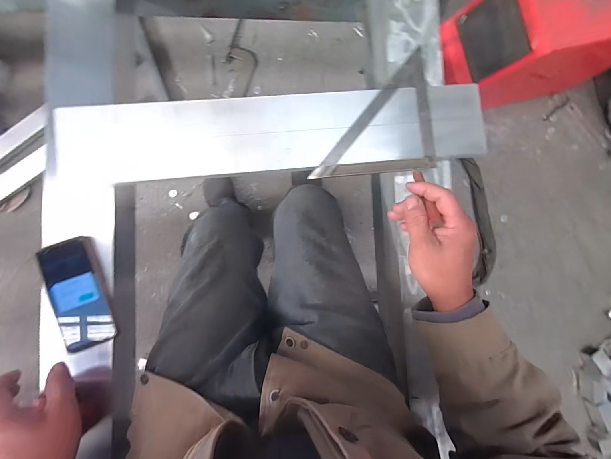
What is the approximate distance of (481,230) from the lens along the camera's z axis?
107.8cm

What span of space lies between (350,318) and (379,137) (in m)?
0.292

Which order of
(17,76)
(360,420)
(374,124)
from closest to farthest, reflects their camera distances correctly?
(360,420), (374,124), (17,76)

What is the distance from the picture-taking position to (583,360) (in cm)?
108.5

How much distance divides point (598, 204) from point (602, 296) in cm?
37.9

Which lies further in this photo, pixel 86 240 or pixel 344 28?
pixel 344 28

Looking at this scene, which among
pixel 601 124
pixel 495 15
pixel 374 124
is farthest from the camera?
pixel 601 124

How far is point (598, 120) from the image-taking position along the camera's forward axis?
3.669 ft

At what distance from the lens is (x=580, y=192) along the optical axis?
1.152 meters

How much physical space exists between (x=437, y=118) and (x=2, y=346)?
1.478 metres

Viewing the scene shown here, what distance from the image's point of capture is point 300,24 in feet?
3.533

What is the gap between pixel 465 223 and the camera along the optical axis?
30.5 centimetres

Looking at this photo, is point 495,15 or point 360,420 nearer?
point 360,420

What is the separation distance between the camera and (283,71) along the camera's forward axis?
3.560ft

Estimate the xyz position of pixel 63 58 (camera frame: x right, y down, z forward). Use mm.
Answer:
(-396, -279, 455)

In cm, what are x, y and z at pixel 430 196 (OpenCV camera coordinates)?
(14.8, -3.9, 32.9)

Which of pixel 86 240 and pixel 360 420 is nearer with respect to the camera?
pixel 360 420

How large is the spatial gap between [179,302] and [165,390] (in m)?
0.111

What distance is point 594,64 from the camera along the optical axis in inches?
40.93

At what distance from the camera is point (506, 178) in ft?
3.630

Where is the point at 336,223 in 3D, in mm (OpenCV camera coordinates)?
(52, -11, 472)

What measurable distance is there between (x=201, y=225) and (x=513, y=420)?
0.471 m

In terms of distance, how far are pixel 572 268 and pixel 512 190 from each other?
0.427 metres
